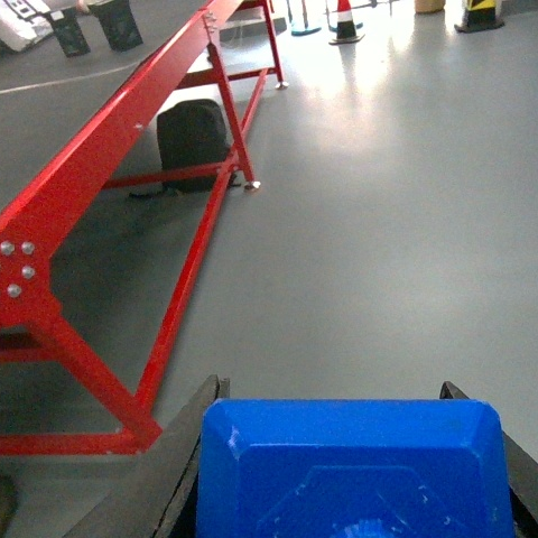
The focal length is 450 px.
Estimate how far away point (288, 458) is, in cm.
6.1
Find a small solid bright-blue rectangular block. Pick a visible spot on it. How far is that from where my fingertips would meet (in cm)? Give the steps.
Where the fingertips would meet: pixel (337, 381), depth ≈ 10.0 cm
Small solid bright-blue rectangular block: pixel (353, 470), depth ≈ 6.1 cm
Forward = object depth - fingertip depth = 6.1 - 10.0 = -3.9 cm
Right of the fingertips ≈ -0.1 cm
Down from the fingertips ≈ 0.3 cm
Distance = √(forward² + right² + down²) = √((-3.9)² + (-0.1)² + 0.3²) = 3.9 cm
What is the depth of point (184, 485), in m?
0.064
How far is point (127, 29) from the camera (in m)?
1.359
